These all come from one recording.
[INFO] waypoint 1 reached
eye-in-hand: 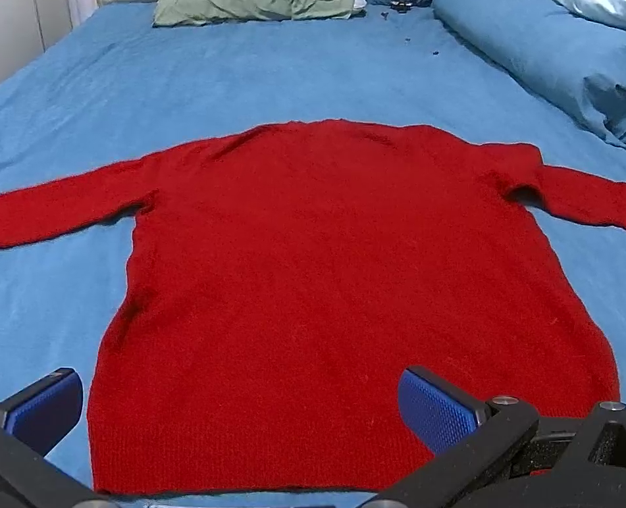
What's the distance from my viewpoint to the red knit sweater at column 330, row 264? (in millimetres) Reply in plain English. The red knit sweater at column 330, row 264 is at a depth of 408 mm.
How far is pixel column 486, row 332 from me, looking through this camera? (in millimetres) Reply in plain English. The camera is separated from pixel column 486, row 332 by 344 mm.
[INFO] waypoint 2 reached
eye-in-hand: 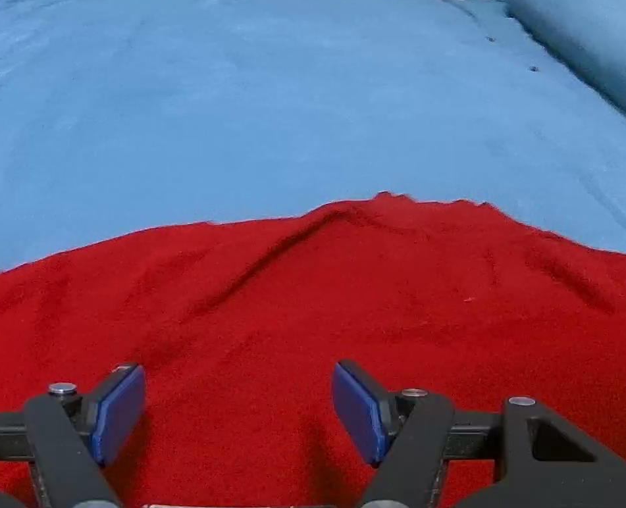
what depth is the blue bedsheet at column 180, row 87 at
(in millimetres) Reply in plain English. The camera sees the blue bedsheet at column 180, row 87 at a depth of 397 mm.
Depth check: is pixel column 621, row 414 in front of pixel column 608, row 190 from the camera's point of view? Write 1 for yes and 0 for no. 1
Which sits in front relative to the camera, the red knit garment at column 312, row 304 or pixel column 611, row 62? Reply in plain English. Looking at the red knit garment at column 312, row 304 and pixel column 611, row 62, the camera sits closer to the red knit garment at column 312, row 304.
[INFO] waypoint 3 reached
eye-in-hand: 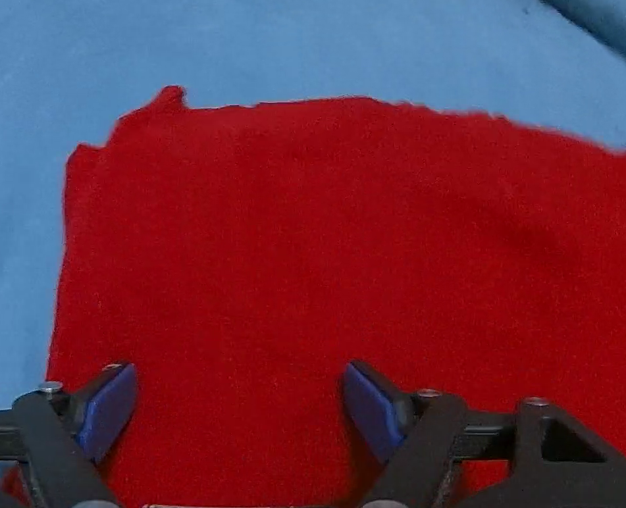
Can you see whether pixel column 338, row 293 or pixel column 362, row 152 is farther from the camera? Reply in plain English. Looking at pixel column 338, row 293 and pixel column 362, row 152, the one further back is pixel column 362, row 152.
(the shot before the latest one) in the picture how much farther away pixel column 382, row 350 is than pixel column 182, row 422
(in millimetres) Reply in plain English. Seen from the camera, pixel column 382, row 350 lies further off than pixel column 182, row 422 by about 47 mm.
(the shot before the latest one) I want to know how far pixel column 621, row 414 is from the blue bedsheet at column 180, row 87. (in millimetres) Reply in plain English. The real-world distance between pixel column 621, row 414 and the blue bedsheet at column 180, row 87 is approximately 408 mm.
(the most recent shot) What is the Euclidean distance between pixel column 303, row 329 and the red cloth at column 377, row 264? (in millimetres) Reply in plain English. The Euclidean distance from pixel column 303, row 329 to the red cloth at column 377, row 264 measures 43 mm.
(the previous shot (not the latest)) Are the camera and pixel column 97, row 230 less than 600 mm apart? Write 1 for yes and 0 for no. 1
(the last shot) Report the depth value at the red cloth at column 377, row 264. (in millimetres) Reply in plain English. The camera's distance to the red cloth at column 377, row 264 comes out to 182 mm.
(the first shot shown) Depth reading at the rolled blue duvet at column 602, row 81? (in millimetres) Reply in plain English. The rolled blue duvet at column 602, row 81 has a depth from the camera of 672 mm.
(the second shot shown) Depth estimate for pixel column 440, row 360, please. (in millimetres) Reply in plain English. By my estimate, pixel column 440, row 360 is 223 mm from the camera.
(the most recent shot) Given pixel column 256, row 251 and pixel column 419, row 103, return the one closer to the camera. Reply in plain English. Of pixel column 256, row 251 and pixel column 419, row 103, the one in front from the camera's view is pixel column 256, row 251.
